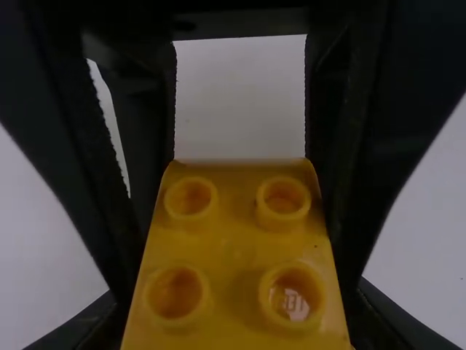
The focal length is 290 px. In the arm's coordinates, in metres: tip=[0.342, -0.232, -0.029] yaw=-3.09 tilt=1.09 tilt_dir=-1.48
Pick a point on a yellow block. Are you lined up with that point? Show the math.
Yellow block: at (234, 244)
Where the gripper would land if it went straight down: (240, 281)
Gap right in the image ≈ 0.002 m
Gap up in the image ≈ -0.005 m (measured parallel to the ground, though from here the point appears above the landing spot)
Image right, in the arm's axes = (cos(yaw), sin(yaw)) = (cos(-3.09), sin(-3.09)) = (-0.999, -0.052)
Image up, in the arm's axes = (-sin(yaw), cos(yaw)) = (0.052, -0.999)
Move = gap right * image right + gap up * image up = 0.002 * (-0.999, -0.052) + (-0.005) * (0.052, -0.999) = (-0.002, 0.005) m
New position = tip + move = (0.342, -0.232) + (-0.002, 0.005) = (0.340, -0.227) m
Distance to move = sqrt((-0.002)^2 + 0.005^2) = 0.005 m
Lined up (within 0.02 m)? 0.005 < 0.02, so yes
